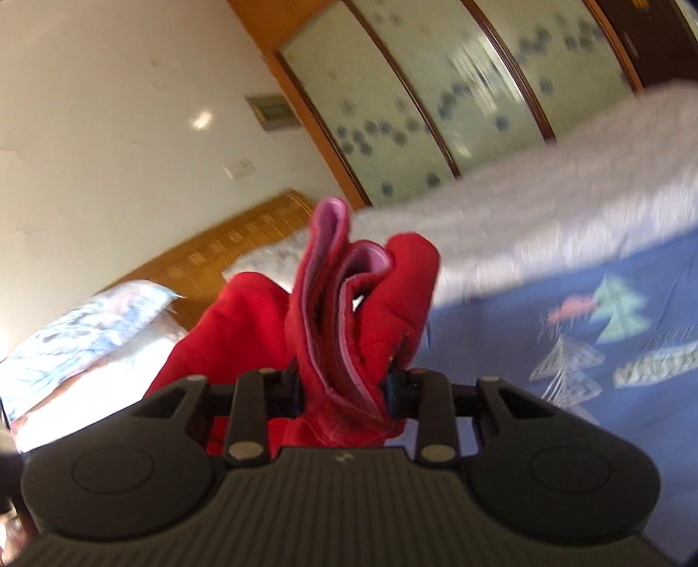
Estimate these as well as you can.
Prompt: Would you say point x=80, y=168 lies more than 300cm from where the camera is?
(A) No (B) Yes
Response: A

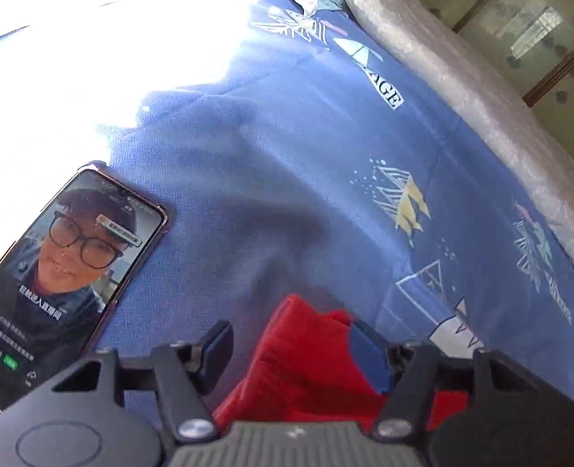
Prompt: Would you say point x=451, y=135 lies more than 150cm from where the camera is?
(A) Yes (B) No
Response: B

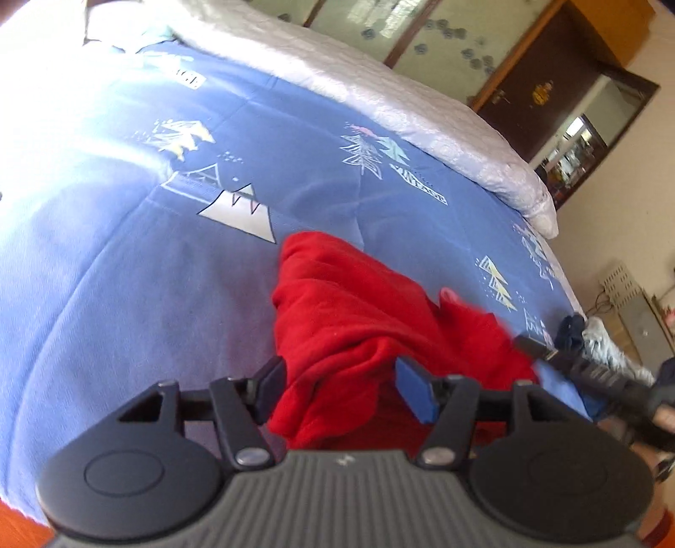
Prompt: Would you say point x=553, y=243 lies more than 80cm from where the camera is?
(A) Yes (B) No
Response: A

